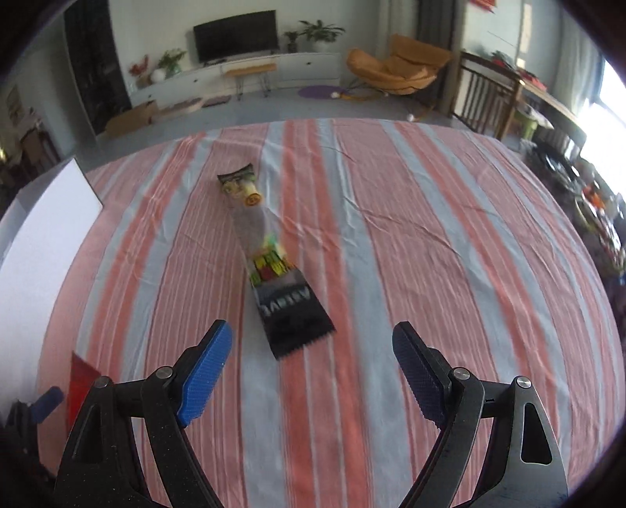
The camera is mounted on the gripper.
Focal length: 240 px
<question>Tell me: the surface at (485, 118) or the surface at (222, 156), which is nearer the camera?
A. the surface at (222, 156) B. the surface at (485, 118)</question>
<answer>A</answer>
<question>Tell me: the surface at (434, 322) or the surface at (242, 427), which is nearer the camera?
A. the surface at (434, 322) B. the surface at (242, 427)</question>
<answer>B</answer>
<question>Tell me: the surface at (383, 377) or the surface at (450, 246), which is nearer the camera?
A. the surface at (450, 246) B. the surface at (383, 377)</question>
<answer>B</answer>
